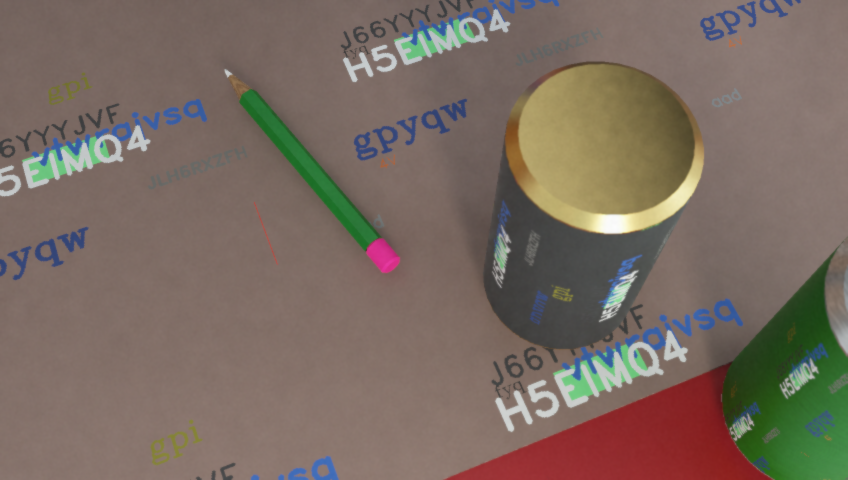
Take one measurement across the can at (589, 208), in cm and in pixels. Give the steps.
Actual size ≈ 6.5 cm
Endpoints: (501, 160), (662, 248)
Size in pixels = sqrt((662 - 501)^2 + (248 - 160)^2) = 183 px
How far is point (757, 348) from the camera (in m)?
0.369
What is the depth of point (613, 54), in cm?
48.7
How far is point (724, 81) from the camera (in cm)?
48.0
